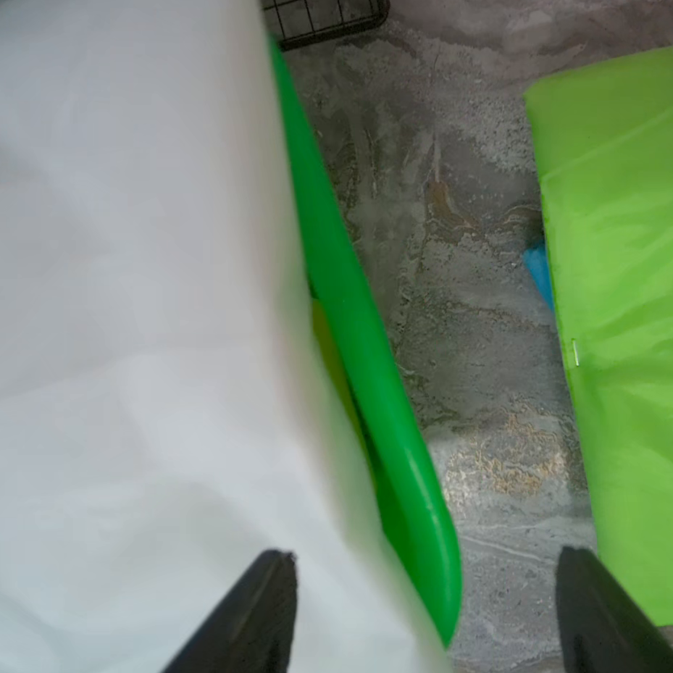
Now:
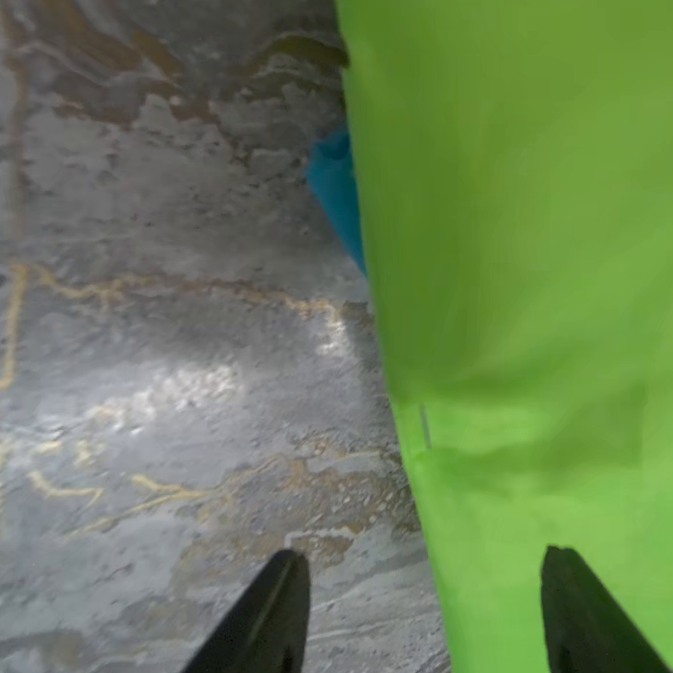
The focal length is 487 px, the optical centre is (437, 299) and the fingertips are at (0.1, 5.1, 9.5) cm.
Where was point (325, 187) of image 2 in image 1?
[531, 264]
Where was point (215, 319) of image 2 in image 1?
[479, 326]
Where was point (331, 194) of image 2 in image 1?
[533, 268]
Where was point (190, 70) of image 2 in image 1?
[479, 223]
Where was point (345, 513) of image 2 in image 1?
[538, 458]
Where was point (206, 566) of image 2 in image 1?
[462, 468]
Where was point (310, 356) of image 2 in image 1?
[520, 351]
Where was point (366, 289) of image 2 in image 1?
[549, 315]
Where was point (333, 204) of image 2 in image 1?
[534, 273]
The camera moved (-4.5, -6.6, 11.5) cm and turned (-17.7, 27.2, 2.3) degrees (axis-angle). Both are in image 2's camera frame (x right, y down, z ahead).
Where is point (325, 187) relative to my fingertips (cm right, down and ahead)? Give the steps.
Match in image 1: (531, 264)
Lens distortion: small
With the camera's turn undone = (531, 264) rotated by (17.7, -27.2, -2.3) degrees = (286, 99)
Shift in y = 99 - 187 = -88 px
Pixels from centre = 99 - 299 = -200 px
Depth = (focal length × move down - pixels from centre × move ahead) / shift = (487 × (-6.6) - (-200) × 11.5) / (-88) = (-3214.2 - (-2300)) / (-88) = -914.2 / (-88) = 10.4 cm
Right of the camera ≈ -2.4 cm
Down from the camera ≈ -2.2 cm
Offset = (right, down, depth) - fingertips = (-2.4, -2.2, 10.4) - (0.1, 5.1, 9.5) = (-2.5, -7.3, 0.9) cm
Is that point where the fingertips would close? no
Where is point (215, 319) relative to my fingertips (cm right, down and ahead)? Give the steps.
Match in image 1: (479, 326)
Lens distortion: small
With the camera's turn undone = (479, 326) rotated by (17.7, -27.2, -2.3) degrees = (231, 169)
Shift in y = 169 - 319 = -150 px
Pixels from centre = 169 - 299 = -130 px
Depth = (focal length × move down - pixels from centre × move ahead) / shift = (487 × (-6.6) - (-130) × 11.5) / (-150) = (-3214.2 - (-1495)) / (-150) = -1719.2 / (-150) = 11.5 cm
Right of the camera = (x - centre x) × depth / focal length = (215 - 437) × 11.5 / 487 = -5.2 cm
Down from the camera = (y - centre y) × depth / focal length = (319 - 299) × 11.5 / 487 = 0.5 cm
Offset = (right, down, depth) - fingertips = (-5.2, 0.5, 11.5) - (0.1, 5.1, 9.5) = (-5.3, -4.6, 2.0) cm
Is that point where the fingertips would close? no
